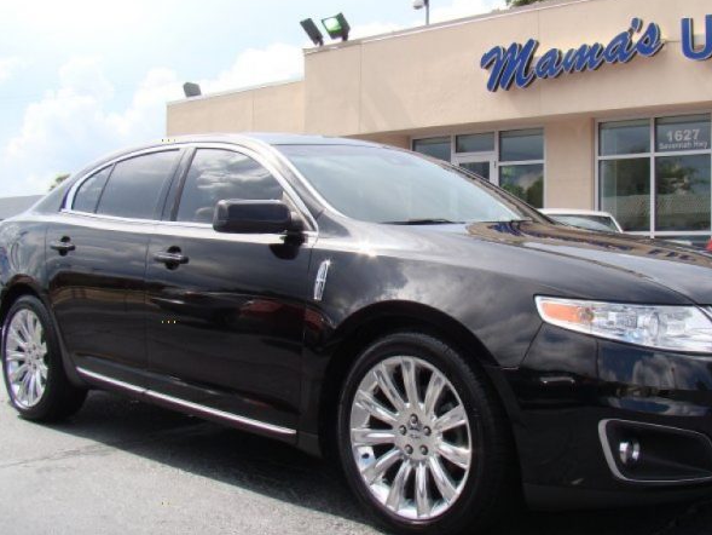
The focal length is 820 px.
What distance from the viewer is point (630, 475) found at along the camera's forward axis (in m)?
2.61

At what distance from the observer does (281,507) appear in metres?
3.53

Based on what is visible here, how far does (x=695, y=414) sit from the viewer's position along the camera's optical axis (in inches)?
101

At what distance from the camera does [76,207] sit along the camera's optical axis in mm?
5013

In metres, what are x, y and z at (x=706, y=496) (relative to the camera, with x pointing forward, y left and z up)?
(2.65, -1.15, -0.75)

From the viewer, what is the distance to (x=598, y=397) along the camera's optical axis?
8.54 feet

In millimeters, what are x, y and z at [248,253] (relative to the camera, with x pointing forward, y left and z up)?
(3672, 474, 62)

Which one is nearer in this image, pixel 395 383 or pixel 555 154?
pixel 395 383

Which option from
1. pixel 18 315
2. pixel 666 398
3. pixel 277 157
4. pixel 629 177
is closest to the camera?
pixel 666 398

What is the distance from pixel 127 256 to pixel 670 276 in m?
2.70

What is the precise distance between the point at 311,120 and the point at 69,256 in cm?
1421

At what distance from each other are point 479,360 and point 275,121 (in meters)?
17.9

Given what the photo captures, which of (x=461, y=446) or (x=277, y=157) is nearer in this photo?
(x=461, y=446)

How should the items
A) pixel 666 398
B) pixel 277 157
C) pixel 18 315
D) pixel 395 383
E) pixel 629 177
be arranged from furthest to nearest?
pixel 629 177 > pixel 18 315 > pixel 277 157 > pixel 395 383 > pixel 666 398

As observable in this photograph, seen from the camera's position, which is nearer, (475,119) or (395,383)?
(395,383)

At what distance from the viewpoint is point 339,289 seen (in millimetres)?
3266

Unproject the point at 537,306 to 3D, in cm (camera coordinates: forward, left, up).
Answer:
(275, -61, -13)

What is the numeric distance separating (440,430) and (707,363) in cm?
95

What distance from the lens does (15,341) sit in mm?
5206

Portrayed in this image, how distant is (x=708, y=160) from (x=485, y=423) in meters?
12.4

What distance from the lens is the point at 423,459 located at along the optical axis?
3.03 meters

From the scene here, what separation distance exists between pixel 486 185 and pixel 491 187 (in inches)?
2.2

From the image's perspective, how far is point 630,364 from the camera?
2.59 meters
